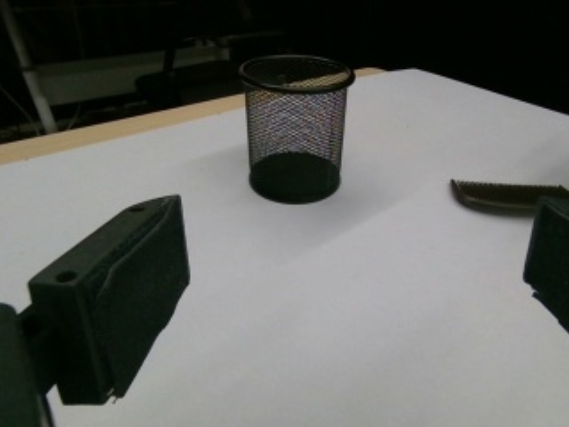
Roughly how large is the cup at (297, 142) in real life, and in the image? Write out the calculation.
Physical size ≈ 12.9 cm
Opposite edges: (297, 56), (297, 203)
Size in the image = 203 - 56 = 147 px
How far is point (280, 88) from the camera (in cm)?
26.6
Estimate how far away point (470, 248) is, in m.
0.294
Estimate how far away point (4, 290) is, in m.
0.232
